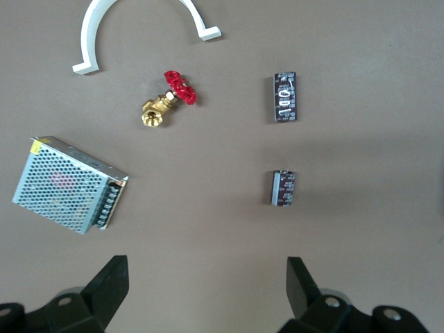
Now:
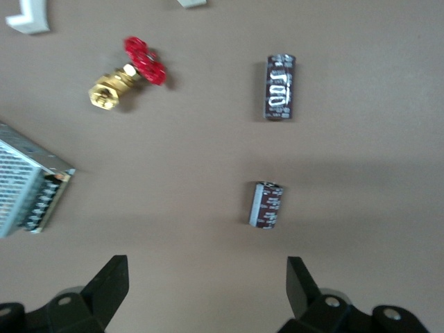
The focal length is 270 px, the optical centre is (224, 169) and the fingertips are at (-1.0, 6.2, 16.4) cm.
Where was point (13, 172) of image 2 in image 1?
[85, 183]
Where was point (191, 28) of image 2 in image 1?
[211, 56]
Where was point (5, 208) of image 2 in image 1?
[81, 211]
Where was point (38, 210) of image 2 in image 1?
[105, 211]
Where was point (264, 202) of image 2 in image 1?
[282, 186]
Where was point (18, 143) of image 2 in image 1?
[86, 160]
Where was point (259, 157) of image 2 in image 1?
[274, 151]
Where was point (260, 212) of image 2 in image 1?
[279, 194]
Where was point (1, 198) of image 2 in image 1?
[78, 203]
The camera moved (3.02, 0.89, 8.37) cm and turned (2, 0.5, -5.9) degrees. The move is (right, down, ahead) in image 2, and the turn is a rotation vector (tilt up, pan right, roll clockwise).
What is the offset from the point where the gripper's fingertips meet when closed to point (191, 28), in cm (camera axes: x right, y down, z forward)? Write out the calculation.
In image 1: (211, 56)
Lens distortion: small
Corrected for the turn = (211, 56) rotated by (-2, -0.5, 5.9) degrees = (220, 66)
Disparity in y = 66 − 28 = 38 px
Pixels from centre = 66 − 169 = -103 px
Depth = (focal length × move down − pixels from centre × move ahead) / disparity = (270 × 0.89 − (-103) × 8.37) / 38 = (240.3 − (-862.11)) / 38 = 1102.41 / 38 = 29.0 cm
Right of the camera ≈ -3.6 cm
Down from the camera ≈ -15.4 cm
From the fingertips = (right, down, depth) − fingertips = (-3.6, -15.4, 29.0) − (-1.0, 6.2, 16.4) = (-2.6, -21.6, 12.6) cm
If I closed now, would that point be between the fingertips? no
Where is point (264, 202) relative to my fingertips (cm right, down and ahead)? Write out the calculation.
In image 1: (282, 186)
Lens distortion: small
Corrected for the turn = (282, 186) rotated by (-2, -0.5, 5.9) degrees = (277, 201)
Disparity in x = 277 − 264 = 13 px
Pixels from centre = 277 − 224 = 53 px
Depth = (focal length × move right − pixels from centre × move ahead) / disparity = (270 × 3.02 − 53 × 8.37) / 13 = (815.4 − 443.61) / 13 = 371.79 / 13 = 28.6 cm
Right of the camera = (x − centre x) × depth / focal length = (264 − 224) × 28.6 / 270 = 4.2 cm
Down from the camera = (y − centre y) × depth / focal length = (202 − 169) × 28.6 / 270 = 3.5 cm
From the fingertips = (right, down, depth) − fingertips = (4.2, 3.5, 28.6) − (-1.0, 6.2, 16.4) = (5.2, -2.7, 12.2) cm
If I closed now, would that point be between the fingertips? no
